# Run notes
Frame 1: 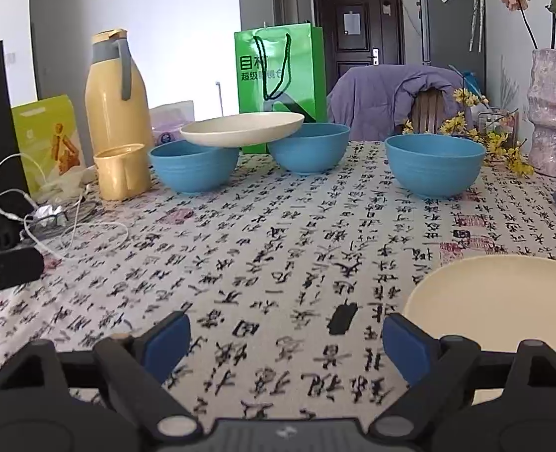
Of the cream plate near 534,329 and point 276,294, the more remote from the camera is point 276,294.
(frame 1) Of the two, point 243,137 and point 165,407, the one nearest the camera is point 165,407.
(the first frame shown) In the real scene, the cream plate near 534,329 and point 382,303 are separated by 13cm, point to point.
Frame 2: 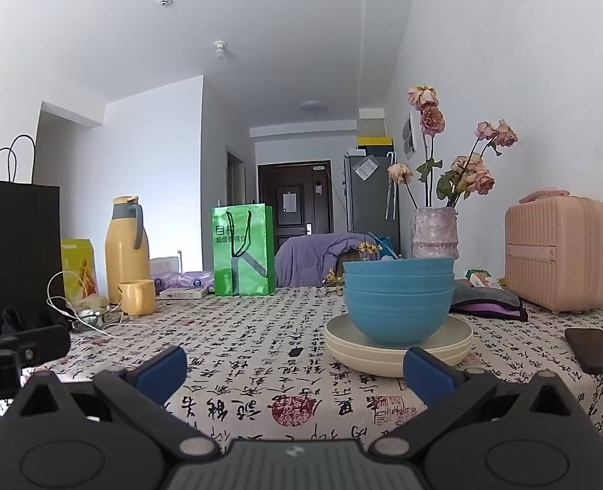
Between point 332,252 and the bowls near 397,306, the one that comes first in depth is the bowls near 397,306.
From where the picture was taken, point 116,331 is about 55cm away.
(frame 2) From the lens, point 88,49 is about 215cm away.
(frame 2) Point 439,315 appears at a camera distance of 36cm.
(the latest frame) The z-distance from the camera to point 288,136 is 517cm.
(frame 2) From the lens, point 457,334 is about 40cm away.
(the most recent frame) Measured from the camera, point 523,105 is 81cm away.
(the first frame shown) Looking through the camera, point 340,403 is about 20cm away.
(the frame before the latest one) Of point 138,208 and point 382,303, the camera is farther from point 138,208.
